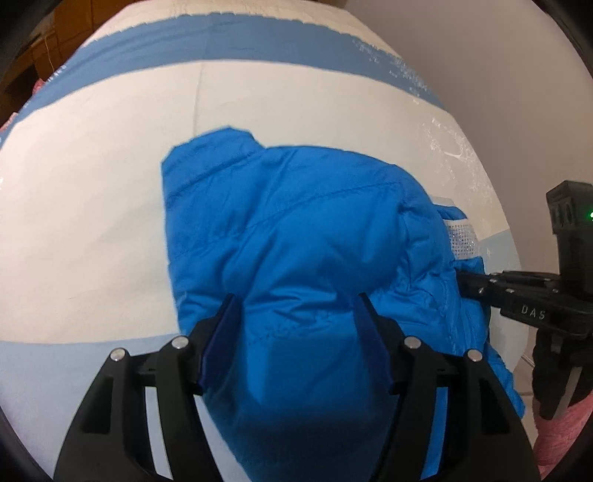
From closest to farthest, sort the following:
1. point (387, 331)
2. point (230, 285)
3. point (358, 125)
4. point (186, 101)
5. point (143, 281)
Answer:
point (387, 331), point (230, 285), point (143, 281), point (186, 101), point (358, 125)

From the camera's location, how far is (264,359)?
0.105 metres

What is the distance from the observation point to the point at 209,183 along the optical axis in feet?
0.415

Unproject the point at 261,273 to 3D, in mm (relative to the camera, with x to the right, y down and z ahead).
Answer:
(-19, 15, 117)

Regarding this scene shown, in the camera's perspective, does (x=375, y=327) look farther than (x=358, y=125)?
No

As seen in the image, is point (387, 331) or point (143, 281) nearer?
point (387, 331)

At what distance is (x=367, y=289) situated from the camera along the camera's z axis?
4.99 inches

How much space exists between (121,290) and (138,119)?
17.8cm

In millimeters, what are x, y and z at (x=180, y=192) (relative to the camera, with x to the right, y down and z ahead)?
(-73, -33, 127)

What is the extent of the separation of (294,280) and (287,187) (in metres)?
0.051

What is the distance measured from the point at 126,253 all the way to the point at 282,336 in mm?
139

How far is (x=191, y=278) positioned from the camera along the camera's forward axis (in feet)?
0.375

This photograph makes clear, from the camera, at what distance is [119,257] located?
141 mm

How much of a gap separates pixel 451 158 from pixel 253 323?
418 millimetres

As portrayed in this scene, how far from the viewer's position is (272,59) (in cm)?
24.9

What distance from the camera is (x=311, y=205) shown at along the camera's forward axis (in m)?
0.120

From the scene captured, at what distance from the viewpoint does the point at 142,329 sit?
134mm
